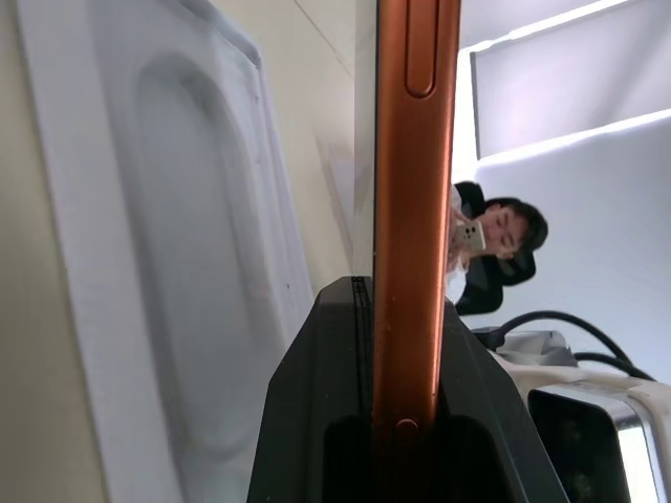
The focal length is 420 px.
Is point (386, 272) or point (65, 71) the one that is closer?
point (386, 272)

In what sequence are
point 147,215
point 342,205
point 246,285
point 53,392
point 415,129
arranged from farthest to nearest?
point 342,205
point 246,285
point 147,215
point 53,392
point 415,129

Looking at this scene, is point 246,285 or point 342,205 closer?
point 246,285

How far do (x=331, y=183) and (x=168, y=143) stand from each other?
17.6 cm

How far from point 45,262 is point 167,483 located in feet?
0.21

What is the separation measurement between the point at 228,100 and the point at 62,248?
11.1cm

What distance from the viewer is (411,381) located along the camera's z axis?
5.8 centimetres

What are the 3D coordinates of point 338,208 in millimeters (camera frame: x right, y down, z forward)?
(2, -34, 306)

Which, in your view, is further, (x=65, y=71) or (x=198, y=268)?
(x=198, y=268)

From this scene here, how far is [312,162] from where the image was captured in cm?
27.3

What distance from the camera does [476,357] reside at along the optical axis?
6.9 centimetres

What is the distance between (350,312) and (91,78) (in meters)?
0.10

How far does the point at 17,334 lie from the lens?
82 millimetres

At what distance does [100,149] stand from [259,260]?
8.1 cm

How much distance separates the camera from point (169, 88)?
14.4 centimetres

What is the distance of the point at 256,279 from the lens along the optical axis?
174 millimetres

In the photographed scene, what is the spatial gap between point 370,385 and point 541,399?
119 millimetres

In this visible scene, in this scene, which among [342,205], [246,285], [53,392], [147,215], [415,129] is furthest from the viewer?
[342,205]

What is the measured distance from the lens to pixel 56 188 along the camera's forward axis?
3.79 inches

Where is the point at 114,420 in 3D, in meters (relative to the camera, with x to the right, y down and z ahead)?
(-0.052, 0.039, 0.097)

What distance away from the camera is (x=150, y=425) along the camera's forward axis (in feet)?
0.34

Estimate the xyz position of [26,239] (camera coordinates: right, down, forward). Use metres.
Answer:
(-0.066, -0.003, 0.088)

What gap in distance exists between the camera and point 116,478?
0.09 m
